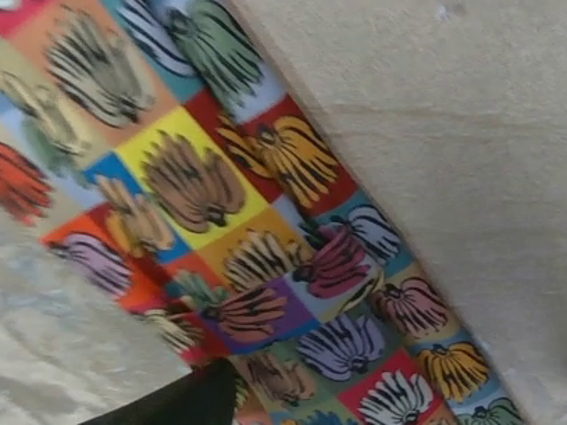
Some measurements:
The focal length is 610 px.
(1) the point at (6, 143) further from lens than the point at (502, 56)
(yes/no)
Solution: Yes
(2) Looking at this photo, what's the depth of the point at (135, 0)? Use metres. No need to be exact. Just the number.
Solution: 0.11
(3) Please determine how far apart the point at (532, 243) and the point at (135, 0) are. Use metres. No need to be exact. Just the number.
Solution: 0.09
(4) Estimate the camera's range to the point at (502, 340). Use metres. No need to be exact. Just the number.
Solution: 0.14
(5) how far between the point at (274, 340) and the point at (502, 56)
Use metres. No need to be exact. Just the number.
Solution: 0.08
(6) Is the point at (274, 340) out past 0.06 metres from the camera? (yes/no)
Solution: Yes
